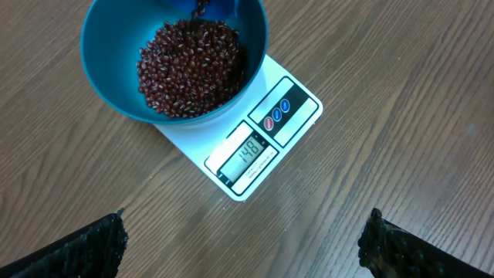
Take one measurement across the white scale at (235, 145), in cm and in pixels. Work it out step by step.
Physical size ≈ 15.1 cm
Edges: (196, 166), (285, 70)
Size in pixels = √((285 − 196)² + (166 − 70)²) = 131 px
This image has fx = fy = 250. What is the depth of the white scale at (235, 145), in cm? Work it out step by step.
Depth = focal length × physical size / size in pixels = 250 × 15.1 / 131 = 28.8 cm
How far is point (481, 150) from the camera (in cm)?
29.4
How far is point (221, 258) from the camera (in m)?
0.276
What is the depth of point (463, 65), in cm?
31.6
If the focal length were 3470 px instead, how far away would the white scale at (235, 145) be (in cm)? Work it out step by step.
Depth = focal length × physical size / size in pixels = 3470 × 15.1 / 131 = 400.0 cm
